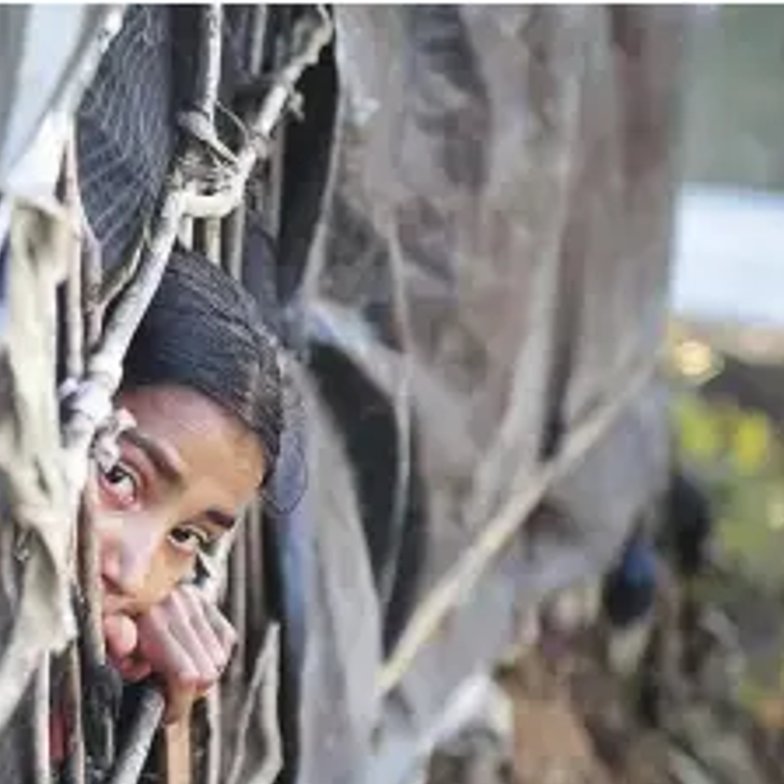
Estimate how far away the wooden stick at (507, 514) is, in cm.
233.3
